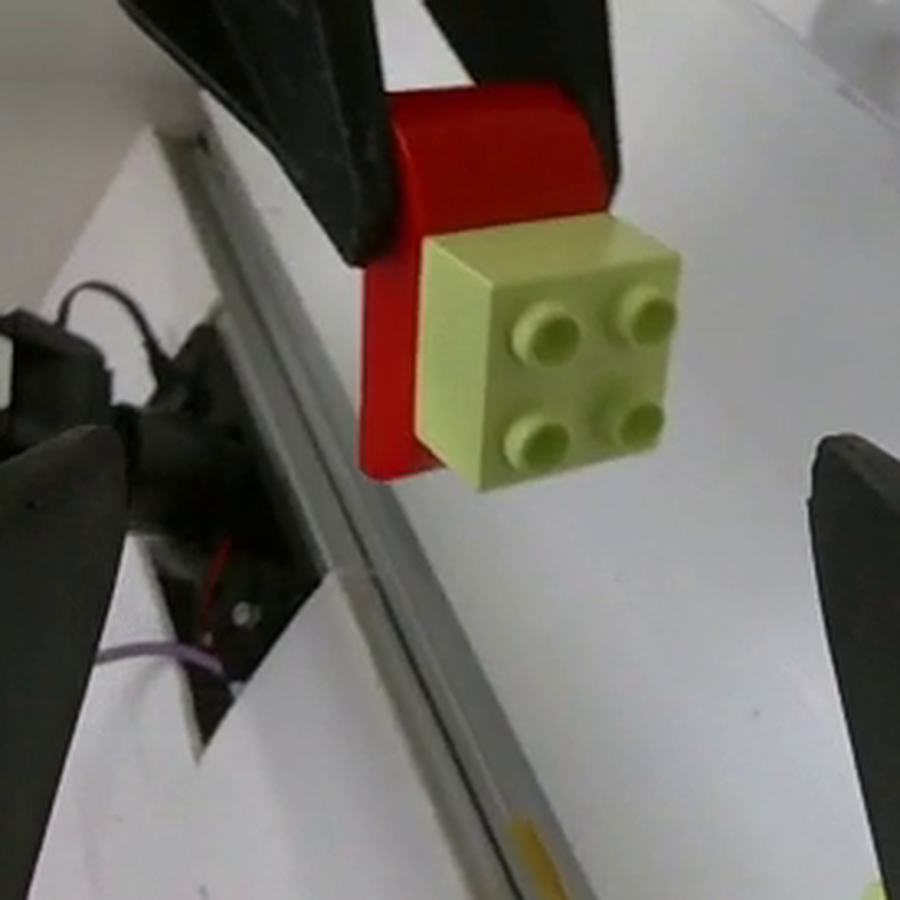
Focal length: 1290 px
[INFO] breadth of the lime green brick seen at <544, 319>: 1.4 in
[INFO] viewer distance to the lime green brick seen at <544, 319>: 6.5 in
